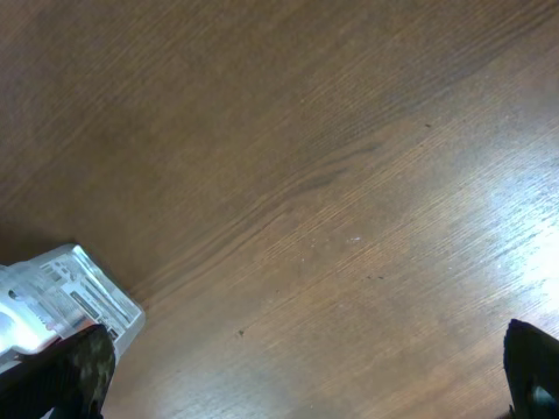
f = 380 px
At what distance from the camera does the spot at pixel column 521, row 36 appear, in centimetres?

29.8

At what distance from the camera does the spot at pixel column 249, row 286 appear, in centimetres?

37.8

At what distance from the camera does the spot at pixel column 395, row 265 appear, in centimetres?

35.7

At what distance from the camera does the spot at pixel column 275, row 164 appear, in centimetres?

34.6

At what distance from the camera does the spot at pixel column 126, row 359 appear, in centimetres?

41.6

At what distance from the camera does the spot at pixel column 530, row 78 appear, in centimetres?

30.5

